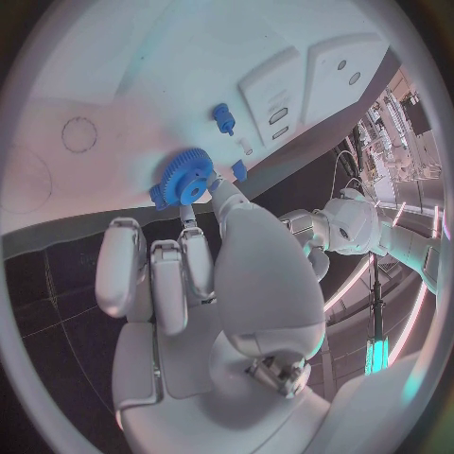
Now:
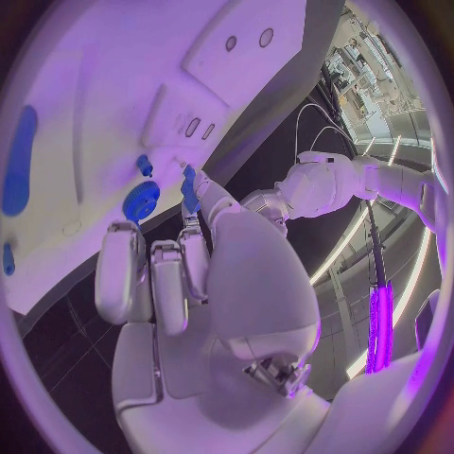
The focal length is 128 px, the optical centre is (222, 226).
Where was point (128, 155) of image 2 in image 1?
[218, 87]
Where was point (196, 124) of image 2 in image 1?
[281, 115]
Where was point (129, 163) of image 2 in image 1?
[211, 99]
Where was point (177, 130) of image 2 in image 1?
[268, 108]
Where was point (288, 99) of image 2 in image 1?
[327, 141]
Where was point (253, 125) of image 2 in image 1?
[296, 152]
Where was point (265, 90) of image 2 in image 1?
[323, 122]
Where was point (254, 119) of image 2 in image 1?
[301, 147]
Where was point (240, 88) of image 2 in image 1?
[318, 108]
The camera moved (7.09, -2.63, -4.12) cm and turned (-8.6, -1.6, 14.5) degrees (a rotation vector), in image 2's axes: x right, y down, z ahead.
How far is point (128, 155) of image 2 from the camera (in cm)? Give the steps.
Same point in image 1: (218, 87)
Lens distortion: too large to triangulate
Estimated depth: about 9.7 cm
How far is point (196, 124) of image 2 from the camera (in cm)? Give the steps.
Same point in image 1: (281, 115)
Lens distortion: too large to triangulate
Estimated depth: about 13.3 cm
